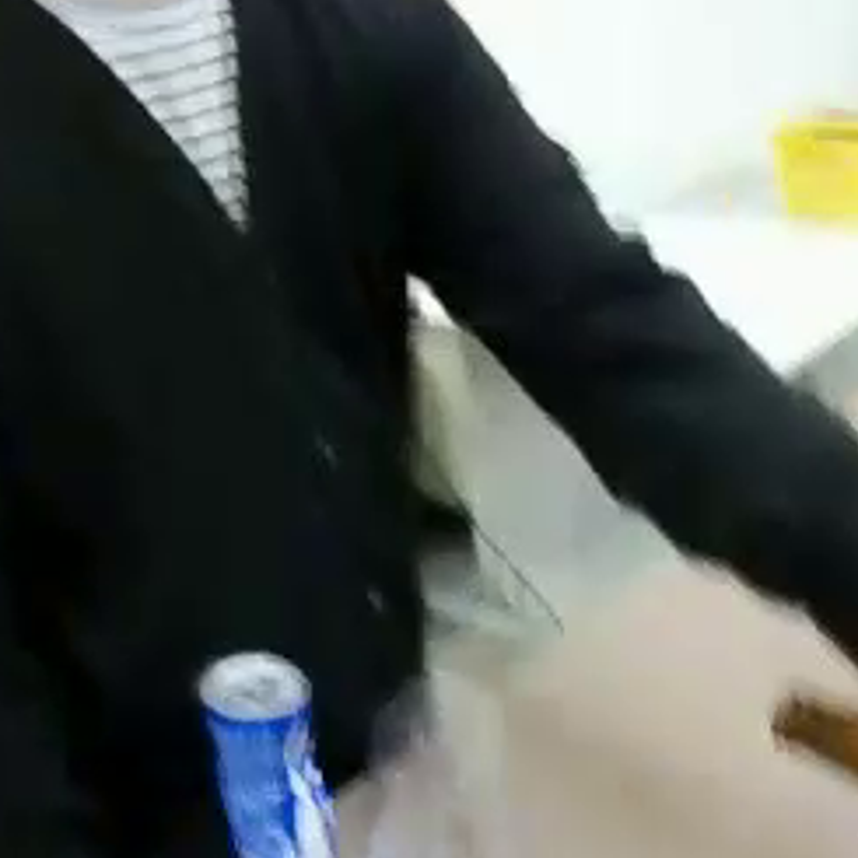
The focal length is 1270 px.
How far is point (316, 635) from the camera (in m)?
0.727
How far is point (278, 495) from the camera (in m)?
0.672
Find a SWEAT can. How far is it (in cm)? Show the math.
Location: (278, 800)
Edge pixels: (221, 787), (317, 769)
Size in pixels = √((317 − 221)² + (787 − 769)²) = 98 px
Real size ≈ 5.1 cm
Distance = focal length × real size ÷ size in pixels = 1270 × 5.1 ÷ 98 = 66.1 cm
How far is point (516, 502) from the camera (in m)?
2.376
